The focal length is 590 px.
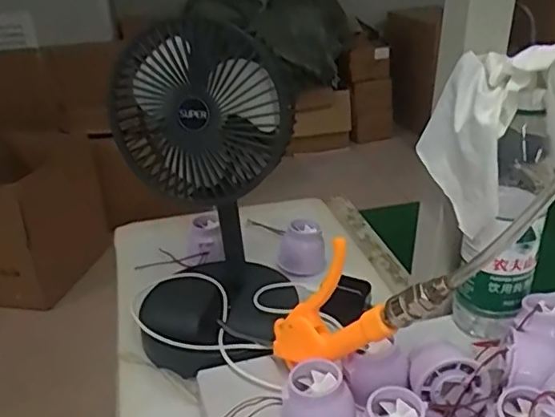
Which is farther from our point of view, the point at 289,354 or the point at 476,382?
the point at 289,354

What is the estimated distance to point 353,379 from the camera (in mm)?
470

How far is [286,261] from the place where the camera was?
27.88 inches

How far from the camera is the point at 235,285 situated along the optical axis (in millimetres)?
619

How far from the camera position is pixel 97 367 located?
63.59 inches

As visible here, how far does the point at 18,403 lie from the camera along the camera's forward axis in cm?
153.5

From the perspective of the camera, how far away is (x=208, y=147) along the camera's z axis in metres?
0.539

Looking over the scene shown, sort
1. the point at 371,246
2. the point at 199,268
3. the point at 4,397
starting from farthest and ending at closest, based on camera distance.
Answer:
the point at 4,397, the point at 371,246, the point at 199,268

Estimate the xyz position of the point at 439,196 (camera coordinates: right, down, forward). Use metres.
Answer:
(0.145, -0.011, 0.531)

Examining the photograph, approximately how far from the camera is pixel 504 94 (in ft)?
1.444

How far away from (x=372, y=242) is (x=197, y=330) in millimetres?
290

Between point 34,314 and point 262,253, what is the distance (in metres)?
1.081

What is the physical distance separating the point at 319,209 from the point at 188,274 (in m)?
0.274

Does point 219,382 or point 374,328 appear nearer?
point 374,328

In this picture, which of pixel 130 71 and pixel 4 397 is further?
pixel 4 397

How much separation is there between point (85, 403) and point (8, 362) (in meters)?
0.246

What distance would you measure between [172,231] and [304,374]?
1.114 feet

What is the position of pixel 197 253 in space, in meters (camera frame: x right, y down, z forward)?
(-0.096, 0.053, 0.706)

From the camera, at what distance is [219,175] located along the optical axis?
21.29 inches

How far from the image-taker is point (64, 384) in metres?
1.563

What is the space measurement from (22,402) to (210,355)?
122.0 cm

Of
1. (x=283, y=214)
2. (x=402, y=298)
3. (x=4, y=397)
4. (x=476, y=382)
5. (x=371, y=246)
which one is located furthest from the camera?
(x=4, y=397)

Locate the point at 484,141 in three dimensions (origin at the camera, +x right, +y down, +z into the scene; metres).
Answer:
(0.157, -0.051, 0.450)
